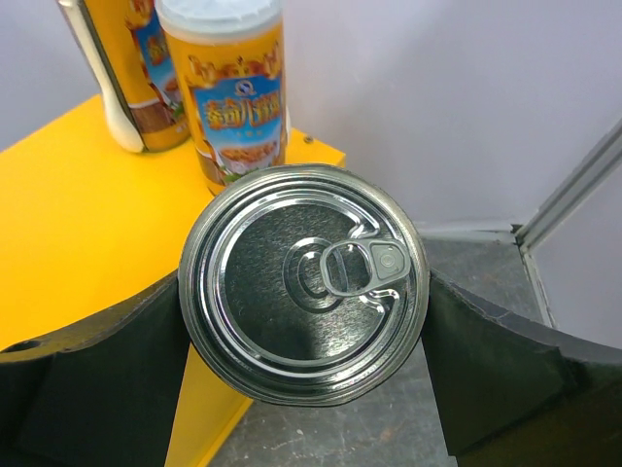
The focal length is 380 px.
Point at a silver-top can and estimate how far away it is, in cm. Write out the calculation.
Position in the image: (305, 272)
Endpoints: (180, 285), (428, 285)
Apparent span = 428 − 180 = 248 px
Physical span ≈ 8.1 cm
Distance = focal length × physical span ÷ apparent span = 380 × 8.1 ÷ 248 = 12.4 cm
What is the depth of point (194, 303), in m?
0.121
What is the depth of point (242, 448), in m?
0.508
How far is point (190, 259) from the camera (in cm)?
12.4
